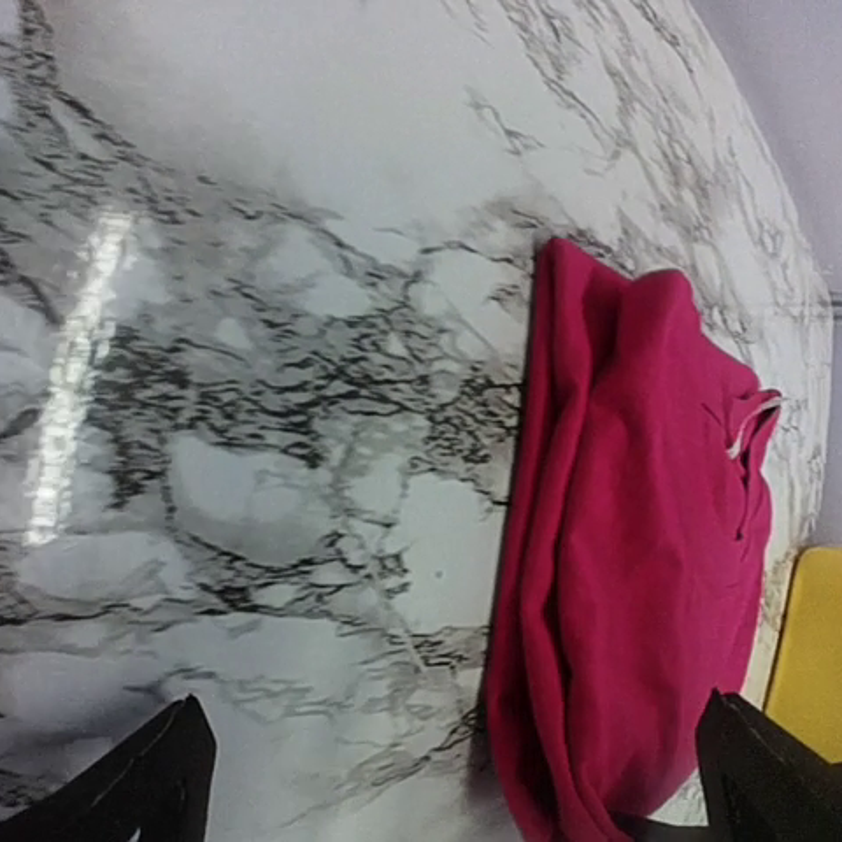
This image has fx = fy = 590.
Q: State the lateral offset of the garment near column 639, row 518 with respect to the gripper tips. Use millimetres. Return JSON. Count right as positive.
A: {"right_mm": 58}
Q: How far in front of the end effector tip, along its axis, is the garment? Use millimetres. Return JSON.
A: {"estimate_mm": 88}
